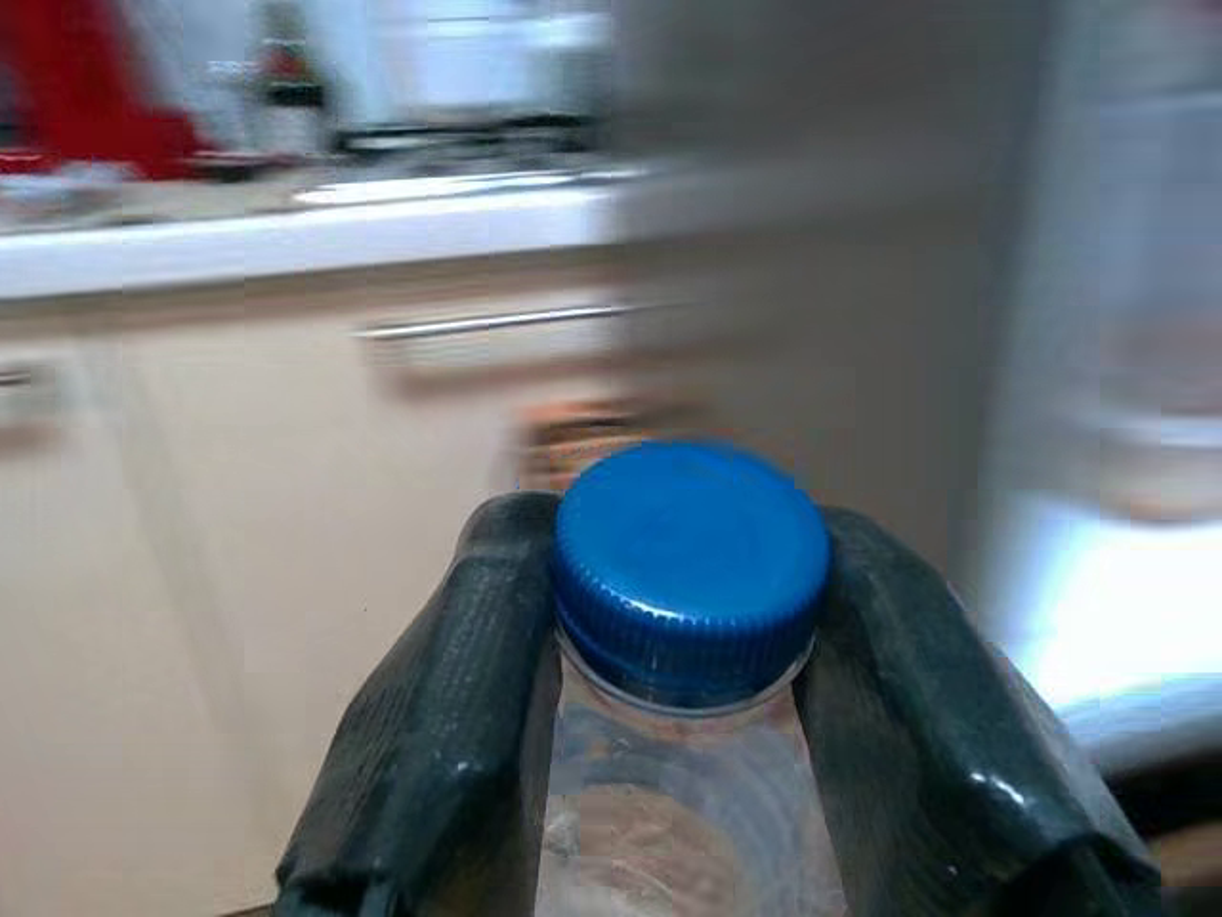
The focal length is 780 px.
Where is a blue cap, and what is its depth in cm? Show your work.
Location: (690, 572)
Endpoints: (554, 575), (825, 575)
Span in the image = 825 − 554 = 271 px
Physical span ≈ 2.6 cm
Depth = focal length × physical span ÷ span in the image = 780 × 2.6 ÷ 271 = 7.5 cm
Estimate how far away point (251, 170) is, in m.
0.855
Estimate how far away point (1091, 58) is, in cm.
17.4
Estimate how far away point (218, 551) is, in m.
0.646
